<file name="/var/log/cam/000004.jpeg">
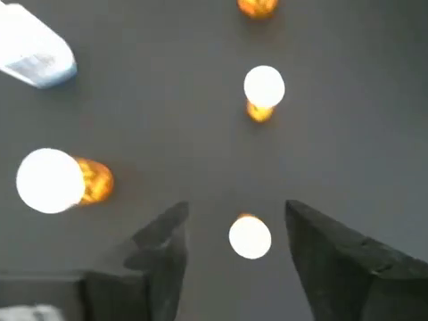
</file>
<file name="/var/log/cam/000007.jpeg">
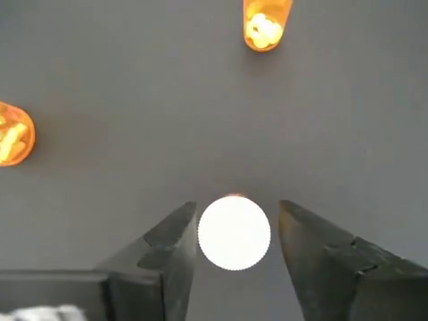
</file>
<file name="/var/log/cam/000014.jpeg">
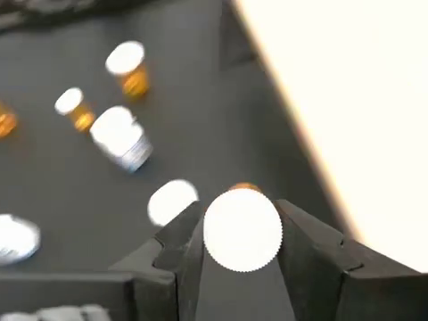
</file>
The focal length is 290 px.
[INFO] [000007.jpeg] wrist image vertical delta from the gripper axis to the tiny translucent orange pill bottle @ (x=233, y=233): Down by 1 centimetre
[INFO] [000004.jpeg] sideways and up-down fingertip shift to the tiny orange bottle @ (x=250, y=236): Right by 2 centimetres; down by 6 centimetres
